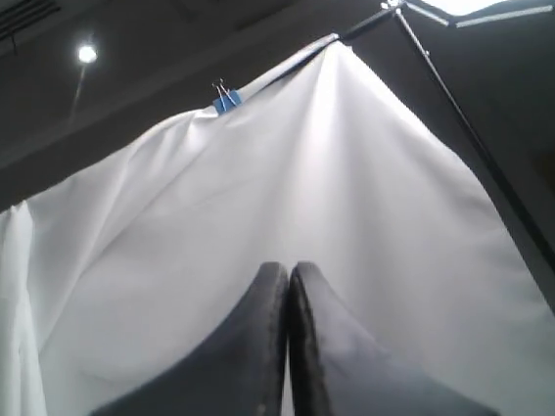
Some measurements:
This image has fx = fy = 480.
The dark pole at (486,161) is how far from the camera? (in m) No need to be exact.
Answer:
Around 0.85 meters.
For this image, determine the depth of the blue clip at (227,99). (in m) No need to be exact.
Answer:
I'd estimate 1.01 meters.
How far back from the lens is the spot at pixel (203,305)? (in m) No need to be exact.
Answer:
Roughly 0.82 meters.
I'd like the distance from the camera to the spot at pixel (188,274). (in m) No need to be exact.
Answer:
Maybe 0.85 meters.
Work out how far the spot at pixel (393,110) is from the camera's viewpoint. (in m) No need to be exact.
Answer:
The camera is 0.89 meters from the spot at pixel (393,110).
Camera-to-spot at pixel (372,197) range? (in m) No need to be exact.
Answer:
I'd say 0.84 meters.
